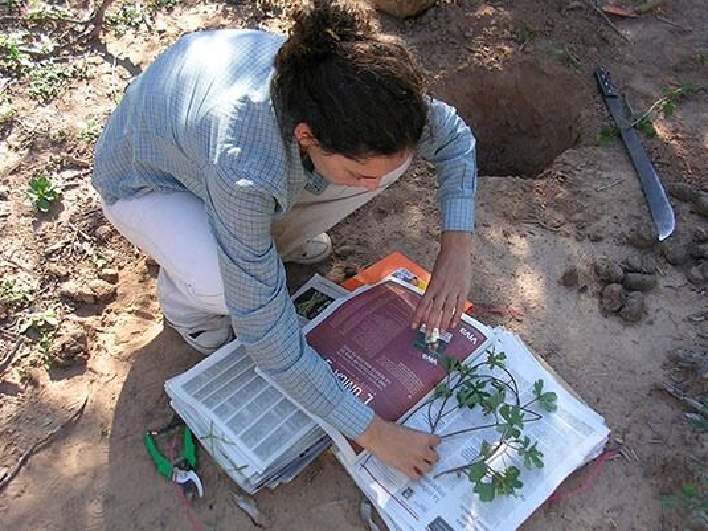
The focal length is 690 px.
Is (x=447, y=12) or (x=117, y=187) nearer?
(x=117, y=187)

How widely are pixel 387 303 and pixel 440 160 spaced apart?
18.5 inches

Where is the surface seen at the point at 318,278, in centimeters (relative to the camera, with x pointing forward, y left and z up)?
(236, 12, -5)

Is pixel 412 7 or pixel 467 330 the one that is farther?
pixel 412 7

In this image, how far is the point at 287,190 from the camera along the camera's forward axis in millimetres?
1666

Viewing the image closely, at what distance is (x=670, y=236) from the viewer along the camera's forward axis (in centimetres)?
253

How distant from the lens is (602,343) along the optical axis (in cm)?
225

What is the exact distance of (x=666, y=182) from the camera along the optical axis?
2735 millimetres

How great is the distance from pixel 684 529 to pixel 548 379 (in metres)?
0.52

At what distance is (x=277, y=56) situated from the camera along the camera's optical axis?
4.91 ft

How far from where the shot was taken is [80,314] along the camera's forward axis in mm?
2413

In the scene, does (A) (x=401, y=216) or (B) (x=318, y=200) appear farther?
(A) (x=401, y=216)

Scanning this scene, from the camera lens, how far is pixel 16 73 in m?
3.25

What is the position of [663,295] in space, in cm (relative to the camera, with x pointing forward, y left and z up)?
(237, -107, -11)

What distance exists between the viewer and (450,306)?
2002 mm

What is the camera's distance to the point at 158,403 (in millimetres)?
2154

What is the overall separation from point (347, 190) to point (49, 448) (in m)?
1.20

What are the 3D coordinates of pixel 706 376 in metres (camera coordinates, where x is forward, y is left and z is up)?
(2.09, -1.07, -0.34)

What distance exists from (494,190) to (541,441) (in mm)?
1148

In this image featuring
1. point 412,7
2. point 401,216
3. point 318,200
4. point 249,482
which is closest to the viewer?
point 249,482

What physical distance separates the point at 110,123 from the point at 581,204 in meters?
1.73

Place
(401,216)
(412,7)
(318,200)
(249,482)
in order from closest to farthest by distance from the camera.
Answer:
(249,482) → (318,200) → (401,216) → (412,7)

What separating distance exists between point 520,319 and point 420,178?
0.76 m
